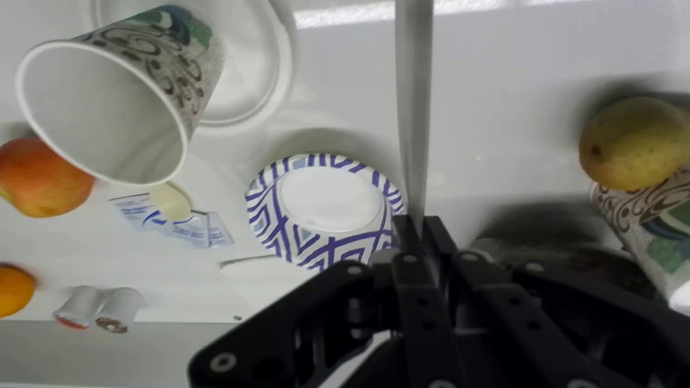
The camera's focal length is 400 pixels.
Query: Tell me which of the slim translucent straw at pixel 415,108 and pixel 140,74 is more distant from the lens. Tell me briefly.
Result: Pixel 140,74 is further.
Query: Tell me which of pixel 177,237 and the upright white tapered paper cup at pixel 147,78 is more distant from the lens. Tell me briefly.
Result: Pixel 177,237 is further.
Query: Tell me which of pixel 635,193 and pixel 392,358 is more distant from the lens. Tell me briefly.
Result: Pixel 635,193 is further.
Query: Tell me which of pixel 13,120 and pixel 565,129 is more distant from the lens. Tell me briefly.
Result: Pixel 13,120 is further.
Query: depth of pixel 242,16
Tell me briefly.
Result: The depth is 27.9 centimetres.
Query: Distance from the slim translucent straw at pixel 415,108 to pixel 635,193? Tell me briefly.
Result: I'd say 25.7 centimetres.
